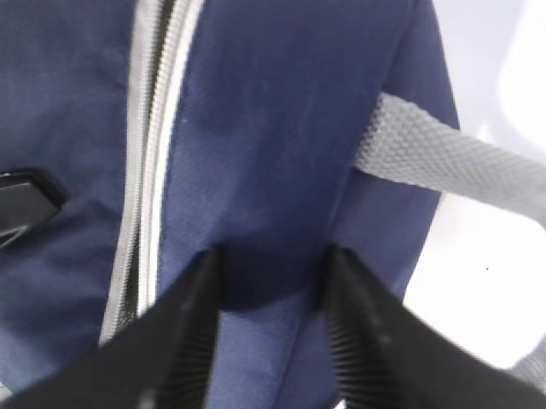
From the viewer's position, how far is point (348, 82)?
0.09 meters

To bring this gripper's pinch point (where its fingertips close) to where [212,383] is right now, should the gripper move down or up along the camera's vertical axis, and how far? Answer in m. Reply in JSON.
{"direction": "down", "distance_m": 0.034}

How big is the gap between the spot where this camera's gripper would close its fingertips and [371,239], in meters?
0.03

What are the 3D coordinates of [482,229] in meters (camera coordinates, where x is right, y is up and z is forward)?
(0.128, -0.025, 0.259)

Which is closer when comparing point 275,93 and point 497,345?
point 275,93

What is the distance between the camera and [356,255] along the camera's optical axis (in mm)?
111

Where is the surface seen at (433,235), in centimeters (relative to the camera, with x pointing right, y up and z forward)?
(10.5, -3.1, 27.8)

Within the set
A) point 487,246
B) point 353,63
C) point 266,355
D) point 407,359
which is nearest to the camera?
point 407,359

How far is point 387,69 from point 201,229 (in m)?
0.06

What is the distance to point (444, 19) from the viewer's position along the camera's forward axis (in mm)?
265

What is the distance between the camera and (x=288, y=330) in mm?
111

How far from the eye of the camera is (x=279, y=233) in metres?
0.10

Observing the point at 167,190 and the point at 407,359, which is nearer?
the point at 407,359

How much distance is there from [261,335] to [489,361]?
0.21 meters

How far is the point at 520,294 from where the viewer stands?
245 mm

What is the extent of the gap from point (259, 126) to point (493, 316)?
0.23 m

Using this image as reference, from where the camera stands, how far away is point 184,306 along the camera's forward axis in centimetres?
8.6

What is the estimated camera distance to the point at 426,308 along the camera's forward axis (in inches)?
11.11

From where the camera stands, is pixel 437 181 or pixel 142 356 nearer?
pixel 142 356

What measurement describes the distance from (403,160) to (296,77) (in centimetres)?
3.2

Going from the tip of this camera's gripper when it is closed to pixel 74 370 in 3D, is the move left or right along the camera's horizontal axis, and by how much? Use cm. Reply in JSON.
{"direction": "left", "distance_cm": 3.0}

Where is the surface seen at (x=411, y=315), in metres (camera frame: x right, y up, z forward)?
(0.027, -0.025, 0.083)

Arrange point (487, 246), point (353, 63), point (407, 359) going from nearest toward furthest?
1. point (407, 359)
2. point (353, 63)
3. point (487, 246)

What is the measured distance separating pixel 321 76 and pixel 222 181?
1.34 inches

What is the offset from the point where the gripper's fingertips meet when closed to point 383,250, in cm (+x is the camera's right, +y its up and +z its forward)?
(3.6, 0.5, 1.5)

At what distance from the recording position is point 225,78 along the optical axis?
0.308 feet
